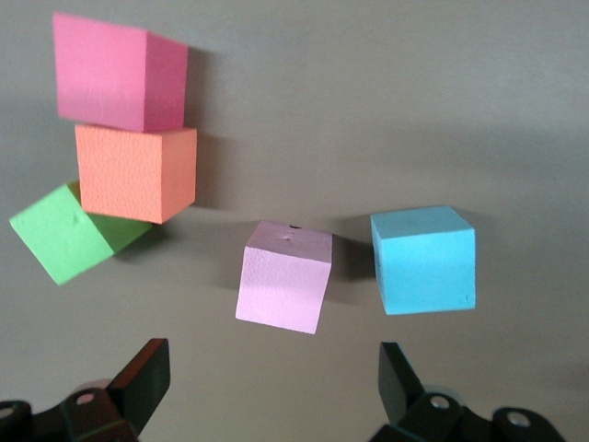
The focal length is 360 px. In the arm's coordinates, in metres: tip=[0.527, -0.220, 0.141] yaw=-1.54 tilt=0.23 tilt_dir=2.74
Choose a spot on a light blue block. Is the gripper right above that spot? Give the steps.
Light blue block: at (424, 259)
Going straight down, the gripper lands at: (294, 277)
Offset right in the image ~ 0.087 m
Offset up in the image ~ 0.013 m
Image right, in the arm's axes = (cos(yaw), sin(yaw)) = (cos(-1.54), sin(-1.54)) = (0.031, -1.000)
Image up, in the arm's axes = (-sin(yaw), cos(yaw)) = (1.000, 0.031)
Move = offset right * image right + offset up * image up = 0.087 * (0.031, -1.000) + 0.013 * (1.000, 0.031) = (0.016, -0.087) m
Target = tip + move = (0.527, -0.220) + (0.016, -0.087) = (0.543, -0.307) m
Length of the move = sqrt(0.016**2 + (-0.087)**2) = 0.088 m
Lined up (within 0.02 m)? 0.088 >= 0.02, so no
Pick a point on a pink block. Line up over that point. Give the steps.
Pink block: at (283, 276)
Going straight down, the gripper lands at: (294, 277)
Offset right in the image ~ -0.008 m
Offset up in the image ~ 0.000 m
Image right, in the arm's axes = (cos(yaw), sin(yaw)) = (cos(-1.54), sin(-1.54)) = (0.031, -1.000)
Image up, in the arm's axes = (-sin(yaw), cos(yaw)) = (1.000, 0.031)
Move = offset right * image right + offset up * image up = -0.008 * (0.031, -1.000) + 0.000 * (1.000, 0.031) = (0.000, 0.008) m
Target = tip + move = (0.527, -0.220) + (0.000, 0.008) = (0.527, -0.212) m
Length of the move = sqrt(0.000**2 + 0.008**2) = 0.008 m
Lined up before the move (within 0.02 m)? 0.008 < 0.02, so yes
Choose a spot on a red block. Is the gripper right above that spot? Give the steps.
Red block: at (118, 71)
Going straight down, the gripper lands at: (294, 277)
Offset right in the image ~ -0.107 m
Offset up in the image ~ 0.135 m
Image right, in the arm's axes = (cos(yaw), sin(yaw)) = (cos(-1.54), sin(-1.54)) = (0.031, -1.000)
Image up, in the arm's axes = (-sin(yaw), cos(yaw)) = (1.000, 0.031)
Move = offset right * image right + offset up * image up = -0.107 * (0.031, -1.000) + 0.135 * (1.000, 0.031) = (0.132, 0.111) m
Target = tip + move = (0.527, -0.220) + (0.132, 0.111) = (0.659, -0.109) m
Length of the move = sqrt(0.132**2 + 0.111**2) = 0.172 m
Lined up (within 0.02 m)? 0.172 >= 0.02, so no
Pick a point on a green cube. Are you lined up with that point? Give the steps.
Green cube: at (64, 231)
Going straight down, the gripper lands at: (294, 277)
Offset right in the image ~ -0.168 m
Offset up in the image ~ 0.029 m
Image right, in the arm's axes = (cos(yaw), sin(yaw)) = (cos(-1.54), sin(-1.54)) = (0.031, -1.000)
Image up, in the arm's axes = (-sin(yaw), cos(yaw)) = (1.000, 0.031)
Move = offset right * image right + offset up * image up = -0.168 * (0.031, -1.000) + 0.029 * (1.000, 0.031) = (0.024, 0.169) m
Target = tip + move = (0.527, -0.220) + (0.024, 0.169) = (0.551, -0.051) m
Length of the move = sqrt(0.024**2 + 0.169**2) = 0.171 m
Lined up (within 0.02 m)? 0.171 >= 0.02, so no
